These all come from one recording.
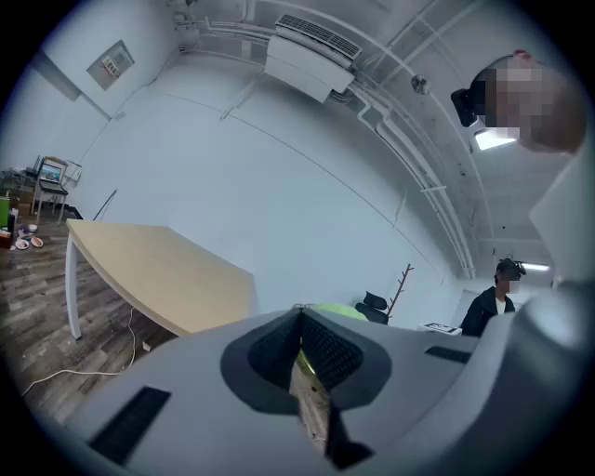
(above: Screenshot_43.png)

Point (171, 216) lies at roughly 1.09 m from the camera.
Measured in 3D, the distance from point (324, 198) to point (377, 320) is 1.45 m.
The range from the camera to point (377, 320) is 1.27 m.
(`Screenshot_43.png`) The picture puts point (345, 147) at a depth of 1.51 m.
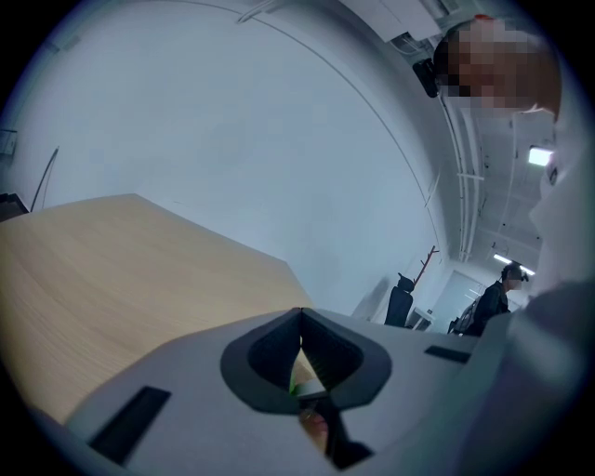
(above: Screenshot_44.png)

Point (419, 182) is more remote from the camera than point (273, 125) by 0.59 m.
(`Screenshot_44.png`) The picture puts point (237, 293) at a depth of 0.37 m.
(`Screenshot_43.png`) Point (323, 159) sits 1.44 m from the camera.
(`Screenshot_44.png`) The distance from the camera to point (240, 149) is 0.61 m.
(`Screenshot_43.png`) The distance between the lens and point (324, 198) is 1.45 m.
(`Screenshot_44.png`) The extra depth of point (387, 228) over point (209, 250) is 0.69 m.
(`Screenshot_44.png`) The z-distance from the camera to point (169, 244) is 0.36 m.
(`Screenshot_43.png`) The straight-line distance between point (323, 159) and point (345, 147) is 0.40 m.
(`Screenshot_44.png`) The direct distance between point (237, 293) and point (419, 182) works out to 1.92 m.
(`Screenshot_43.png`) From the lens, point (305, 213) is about 1.40 m away.
